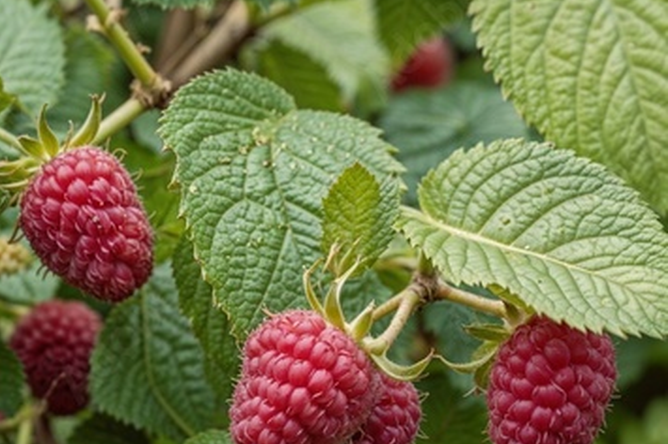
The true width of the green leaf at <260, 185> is 3.6 centimetres.
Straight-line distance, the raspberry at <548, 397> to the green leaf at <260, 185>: 5.5 centimetres.
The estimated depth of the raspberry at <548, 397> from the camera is 27.9 centimetres.
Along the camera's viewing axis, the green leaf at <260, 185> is 30.4 centimetres out.
